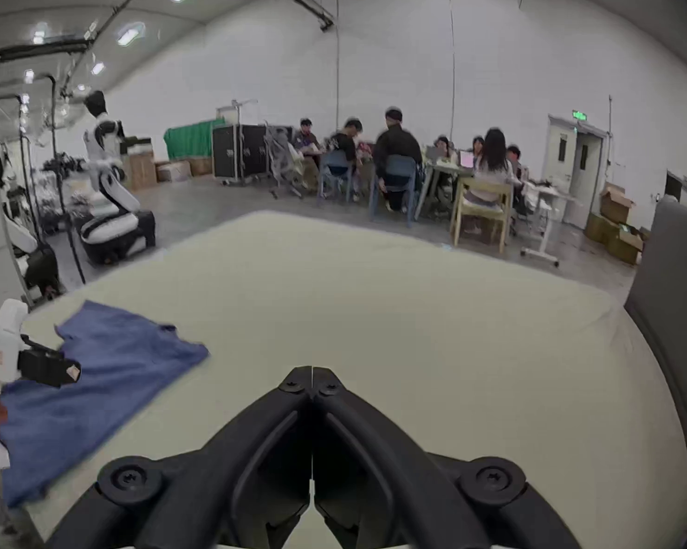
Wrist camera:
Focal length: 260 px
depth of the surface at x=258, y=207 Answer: The surface at x=258, y=207 sits about 3.45 metres away.
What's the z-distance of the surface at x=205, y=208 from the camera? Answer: The camera is 3.40 metres from the surface at x=205, y=208.
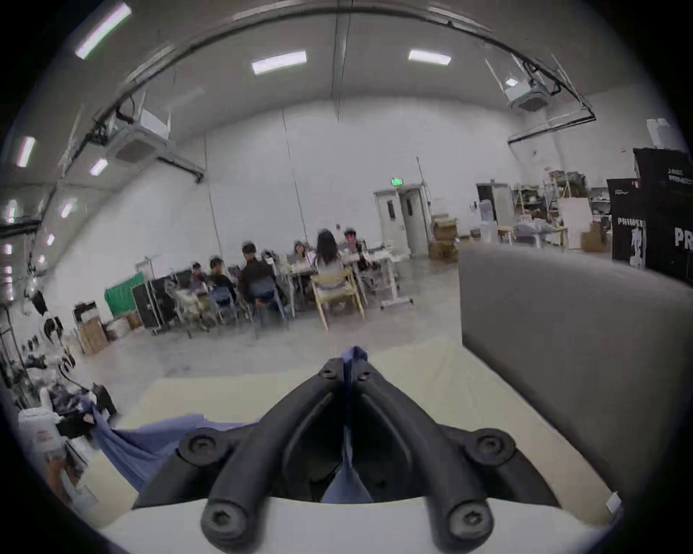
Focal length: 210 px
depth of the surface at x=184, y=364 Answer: The surface at x=184, y=364 sits about 2.09 metres away.
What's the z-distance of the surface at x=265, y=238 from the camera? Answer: The camera is 5.38 metres from the surface at x=265, y=238.
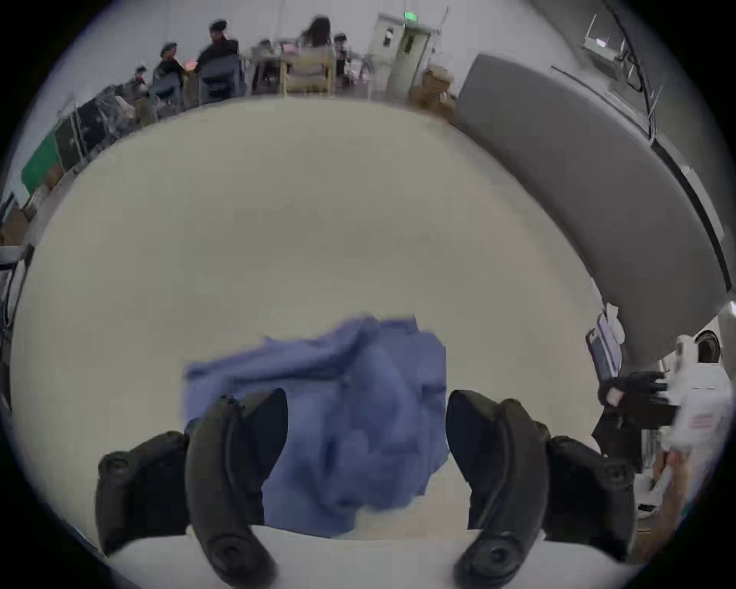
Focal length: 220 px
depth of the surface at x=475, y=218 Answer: The surface at x=475, y=218 sits about 0.41 metres away.
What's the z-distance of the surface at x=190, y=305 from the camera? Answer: The camera is 0.20 metres from the surface at x=190, y=305.
